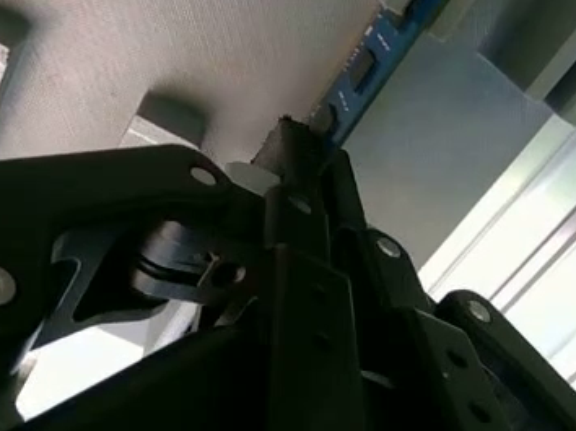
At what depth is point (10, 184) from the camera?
0.294 ft

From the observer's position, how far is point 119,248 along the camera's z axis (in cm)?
10.5

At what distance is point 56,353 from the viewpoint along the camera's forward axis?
8.07 inches

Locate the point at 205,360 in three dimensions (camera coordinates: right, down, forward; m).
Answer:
(-0.011, 0.019, 0.083)

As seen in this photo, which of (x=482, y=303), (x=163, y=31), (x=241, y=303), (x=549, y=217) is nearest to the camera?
(x=241, y=303)

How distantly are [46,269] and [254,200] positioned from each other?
51 mm

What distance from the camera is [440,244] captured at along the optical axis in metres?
0.181

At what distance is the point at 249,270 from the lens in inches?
4.09

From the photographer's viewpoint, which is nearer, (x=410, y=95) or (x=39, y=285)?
(x=39, y=285)

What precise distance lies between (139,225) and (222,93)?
62 millimetres

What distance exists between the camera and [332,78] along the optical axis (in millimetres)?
154

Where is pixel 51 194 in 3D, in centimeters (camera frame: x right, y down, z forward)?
(-3.4, -0.3, 9.2)

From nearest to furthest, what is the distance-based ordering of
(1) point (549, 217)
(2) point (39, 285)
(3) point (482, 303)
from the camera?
(2) point (39, 285) → (3) point (482, 303) → (1) point (549, 217)

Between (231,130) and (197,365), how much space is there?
89mm

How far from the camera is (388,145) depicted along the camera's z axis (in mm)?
165

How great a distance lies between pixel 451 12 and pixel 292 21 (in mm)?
38

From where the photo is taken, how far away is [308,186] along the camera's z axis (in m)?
0.130

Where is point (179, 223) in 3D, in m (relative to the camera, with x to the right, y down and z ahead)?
(-0.018, 0.001, 0.107)

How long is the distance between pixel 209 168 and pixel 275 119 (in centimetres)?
4.5

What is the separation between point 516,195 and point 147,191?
0.380ft

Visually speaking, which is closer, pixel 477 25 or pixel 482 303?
pixel 482 303

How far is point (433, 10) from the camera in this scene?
12.5 centimetres
